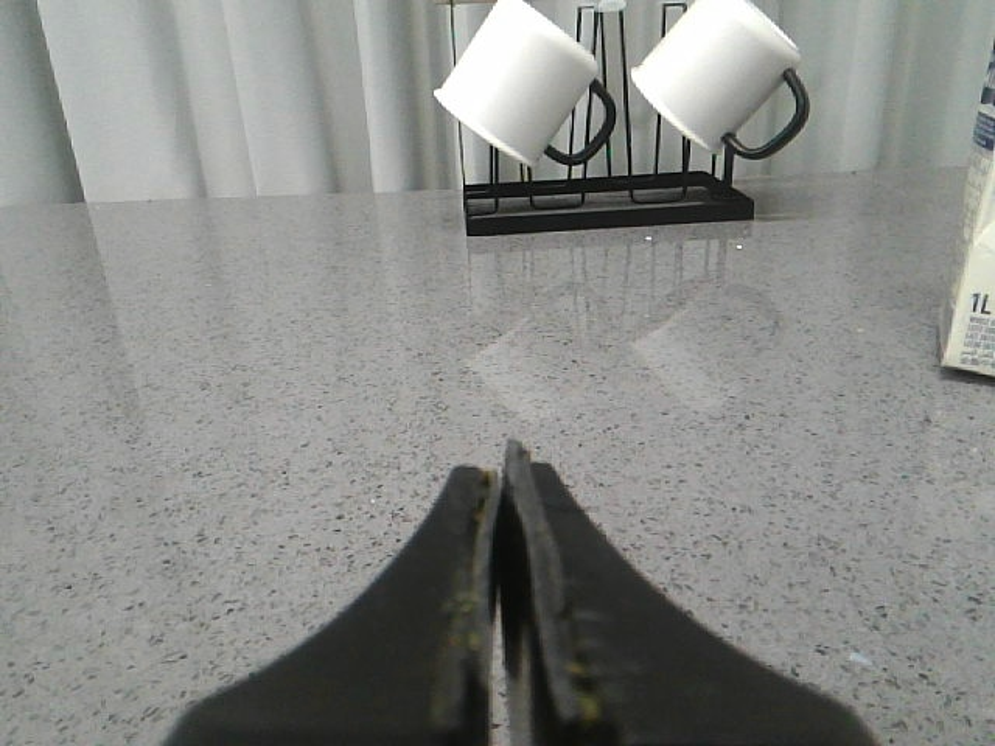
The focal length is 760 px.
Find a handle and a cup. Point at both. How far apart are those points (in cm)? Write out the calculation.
Handle: at (785, 135), depth: about 54.9 cm
Cup: at (520, 78), depth: about 51.6 cm
Offset in the image plane: about 19.3 cm
Depth offset = 54.9 - 51.6 = 3.3 cm
Distance = sqrt(offset in the image plane^2 + depth offset^2) = sqrt(19.3^2 + 3.3^2) = 19.6 cm
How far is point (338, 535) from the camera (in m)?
0.257
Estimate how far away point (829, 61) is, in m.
0.730
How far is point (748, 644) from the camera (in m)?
0.206
